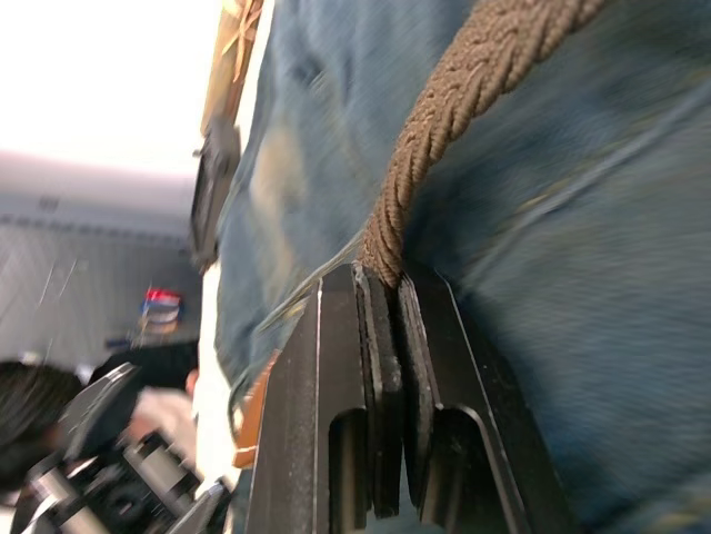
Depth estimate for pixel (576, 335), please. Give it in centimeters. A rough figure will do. 7 centimeters
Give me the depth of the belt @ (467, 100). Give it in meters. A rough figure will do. 0.07 meters
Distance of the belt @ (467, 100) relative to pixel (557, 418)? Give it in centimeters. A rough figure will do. 5 centimeters
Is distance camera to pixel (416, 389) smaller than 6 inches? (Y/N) Y
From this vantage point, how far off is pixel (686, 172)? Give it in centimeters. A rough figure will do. 6 centimeters
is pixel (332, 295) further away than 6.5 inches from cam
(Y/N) N
